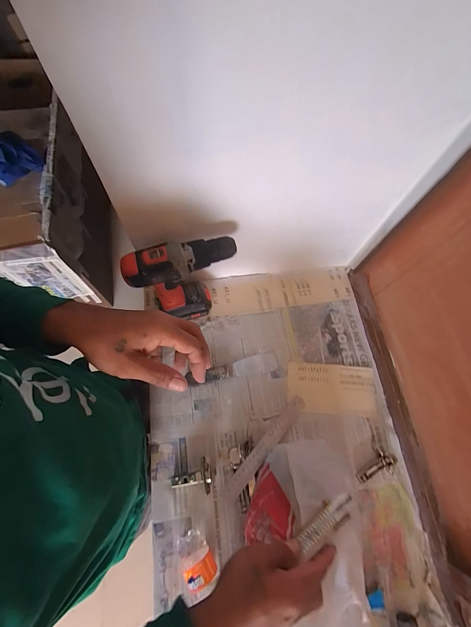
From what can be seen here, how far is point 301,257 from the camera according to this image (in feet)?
2.071

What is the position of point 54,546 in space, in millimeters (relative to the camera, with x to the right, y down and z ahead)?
(-153, 198, 232)

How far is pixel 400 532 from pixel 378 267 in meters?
0.517

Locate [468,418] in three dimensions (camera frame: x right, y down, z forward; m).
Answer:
(0.357, 0.161, 0.420)

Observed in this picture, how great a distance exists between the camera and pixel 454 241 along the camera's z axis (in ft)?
1.375

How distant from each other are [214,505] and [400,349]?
0.472m

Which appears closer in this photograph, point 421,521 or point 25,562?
point 25,562

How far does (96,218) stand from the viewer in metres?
1.364

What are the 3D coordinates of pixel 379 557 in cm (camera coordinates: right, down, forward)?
(25.9, 44.0, 49.3)

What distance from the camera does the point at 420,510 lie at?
0.509 m

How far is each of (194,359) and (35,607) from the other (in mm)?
238

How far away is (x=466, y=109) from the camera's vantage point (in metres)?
0.336

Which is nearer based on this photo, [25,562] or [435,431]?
[25,562]

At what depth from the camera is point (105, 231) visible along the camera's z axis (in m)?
1.406

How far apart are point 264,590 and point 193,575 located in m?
0.213

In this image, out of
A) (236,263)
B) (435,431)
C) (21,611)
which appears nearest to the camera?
(21,611)

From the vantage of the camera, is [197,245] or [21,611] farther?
[197,245]

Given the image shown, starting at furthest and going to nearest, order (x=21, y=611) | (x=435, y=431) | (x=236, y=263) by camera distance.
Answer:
(x=236, y=263) → (x=435, y=431) → (x=21, y=611)

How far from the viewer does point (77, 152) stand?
1.131m

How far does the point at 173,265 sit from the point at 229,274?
0.248m

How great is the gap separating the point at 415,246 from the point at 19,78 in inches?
88.02

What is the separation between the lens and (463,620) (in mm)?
446

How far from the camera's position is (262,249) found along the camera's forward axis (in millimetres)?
599
